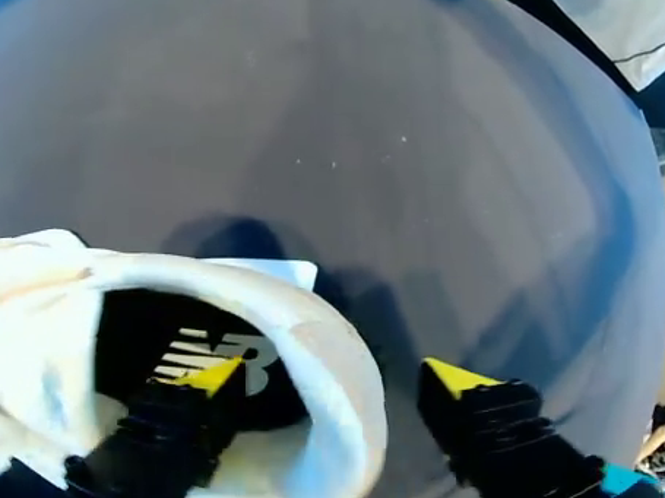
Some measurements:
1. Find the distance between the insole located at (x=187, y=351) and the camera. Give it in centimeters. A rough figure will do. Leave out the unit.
13
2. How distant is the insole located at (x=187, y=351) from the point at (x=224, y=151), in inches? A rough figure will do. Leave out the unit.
4
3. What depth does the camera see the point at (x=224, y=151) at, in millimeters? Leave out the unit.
167
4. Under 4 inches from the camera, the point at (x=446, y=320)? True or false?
false
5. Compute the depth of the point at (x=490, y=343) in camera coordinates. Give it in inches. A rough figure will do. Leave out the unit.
8
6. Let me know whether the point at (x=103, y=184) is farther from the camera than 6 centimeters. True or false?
true
